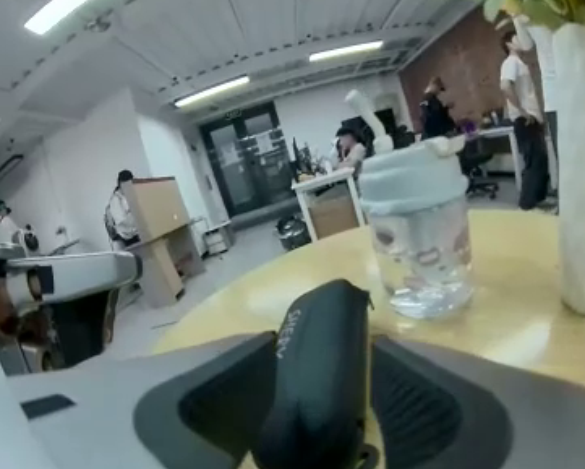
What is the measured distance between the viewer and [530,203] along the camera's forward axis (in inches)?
61.00

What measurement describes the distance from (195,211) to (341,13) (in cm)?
403.0

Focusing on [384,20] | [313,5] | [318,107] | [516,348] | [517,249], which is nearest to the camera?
[516,348]

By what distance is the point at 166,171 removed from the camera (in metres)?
3.647

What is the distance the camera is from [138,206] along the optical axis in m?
2.342

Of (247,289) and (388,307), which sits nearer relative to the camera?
(388,307)

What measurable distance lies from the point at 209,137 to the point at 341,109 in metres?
2.910

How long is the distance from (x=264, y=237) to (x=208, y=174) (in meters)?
2.027

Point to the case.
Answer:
[315, 364]

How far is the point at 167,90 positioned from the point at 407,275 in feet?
15.829

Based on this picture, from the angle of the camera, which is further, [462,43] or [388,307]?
[462,43]

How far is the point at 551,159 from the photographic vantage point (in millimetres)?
1607

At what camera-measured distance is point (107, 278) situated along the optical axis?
6.64 inches

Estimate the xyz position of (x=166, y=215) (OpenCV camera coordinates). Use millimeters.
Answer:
(-1492, -210, 2771)

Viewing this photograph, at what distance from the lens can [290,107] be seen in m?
4.810

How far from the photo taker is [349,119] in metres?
4.918

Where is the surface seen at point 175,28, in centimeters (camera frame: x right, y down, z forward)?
(-147.4, -237.2, 224.0)

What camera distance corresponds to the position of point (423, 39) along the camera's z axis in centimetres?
347.2
